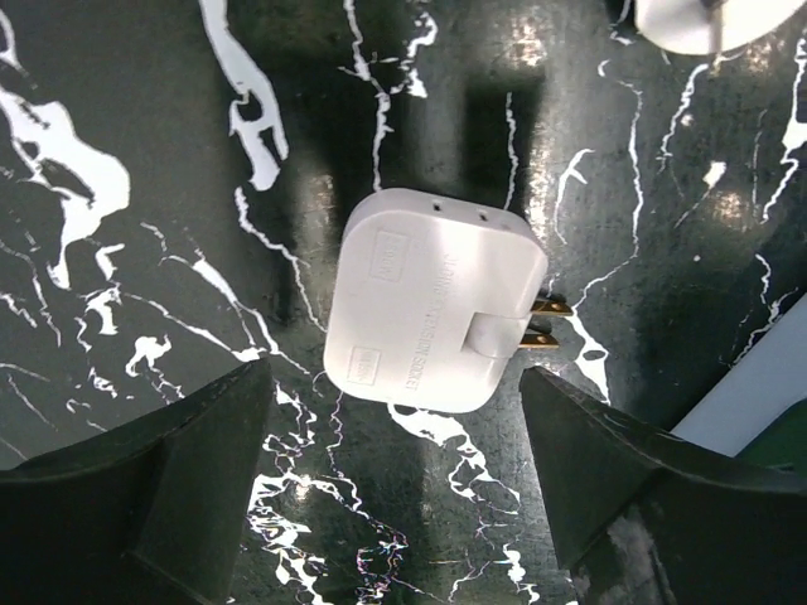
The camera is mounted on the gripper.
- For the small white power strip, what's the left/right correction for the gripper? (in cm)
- Right by 1.2 centimeters
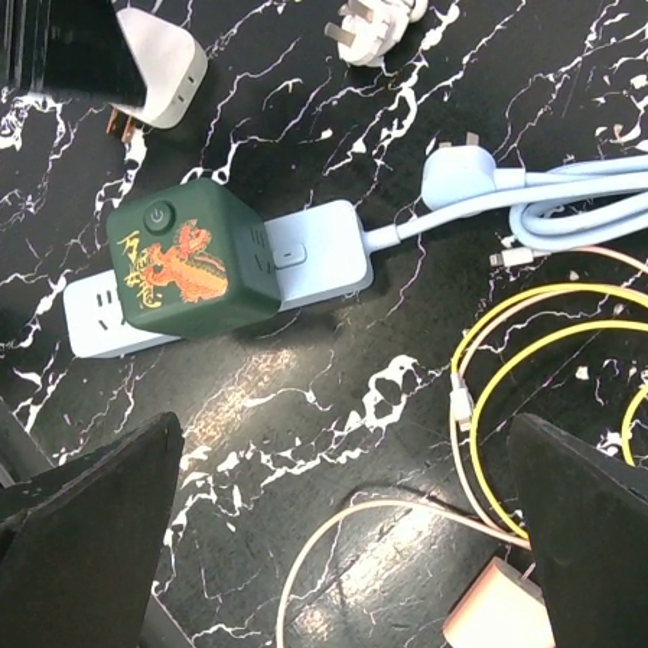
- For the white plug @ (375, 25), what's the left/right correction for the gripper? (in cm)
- Right by 1.6 centimeters
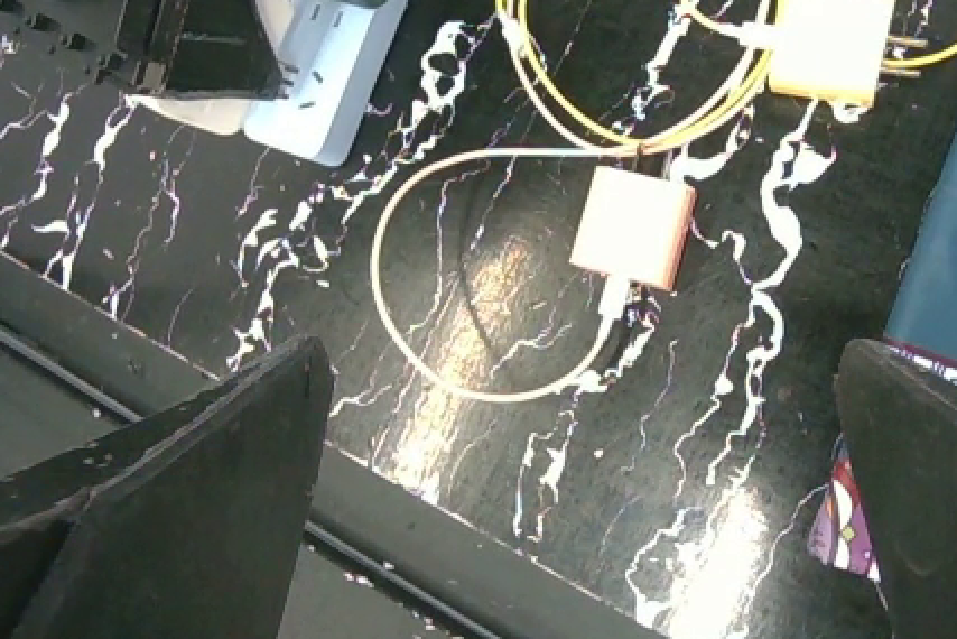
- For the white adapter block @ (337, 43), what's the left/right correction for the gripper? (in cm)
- Left by 11.2 centimeters
